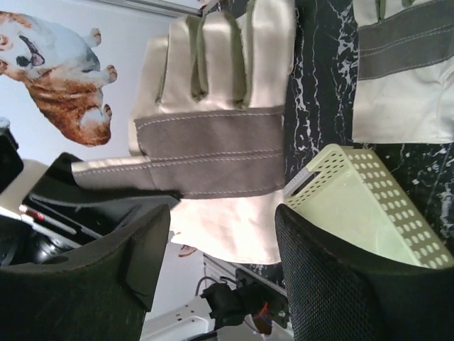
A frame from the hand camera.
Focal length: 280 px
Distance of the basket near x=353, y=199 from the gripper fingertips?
Approximately 34.8 centimetres.
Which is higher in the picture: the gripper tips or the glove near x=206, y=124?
The glove near x=206, y=124.
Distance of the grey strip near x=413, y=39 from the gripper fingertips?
Approximately 34.5 centimetres.
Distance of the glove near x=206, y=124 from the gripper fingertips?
Approximately 9.1 centimetres.
